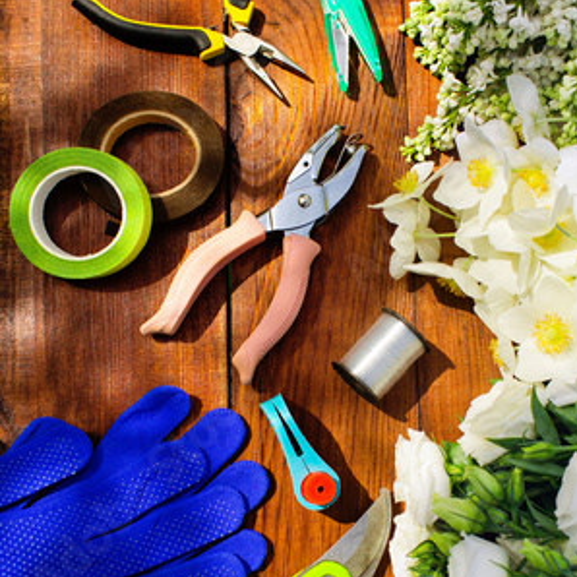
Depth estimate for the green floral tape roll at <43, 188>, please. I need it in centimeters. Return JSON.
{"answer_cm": 58.6}

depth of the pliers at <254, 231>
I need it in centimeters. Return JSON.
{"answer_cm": 58.9}

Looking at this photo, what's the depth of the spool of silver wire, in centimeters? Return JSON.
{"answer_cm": 58.1}

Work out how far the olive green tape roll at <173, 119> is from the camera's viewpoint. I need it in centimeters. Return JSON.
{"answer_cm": 59.7}

